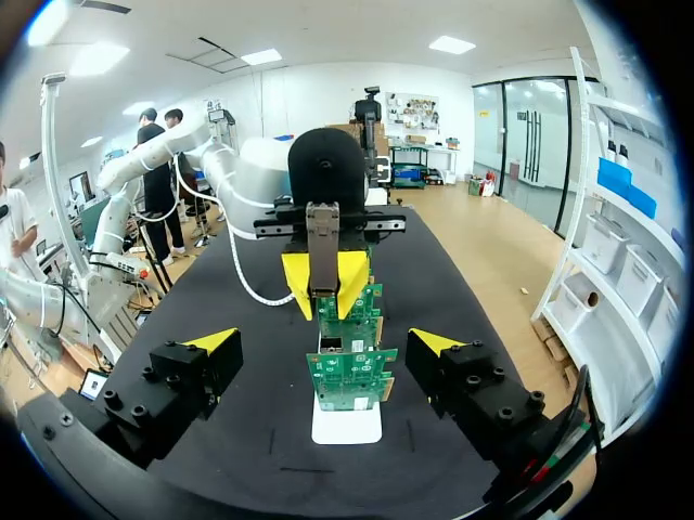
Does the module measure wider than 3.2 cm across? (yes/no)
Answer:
no
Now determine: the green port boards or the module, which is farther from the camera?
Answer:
green port boards
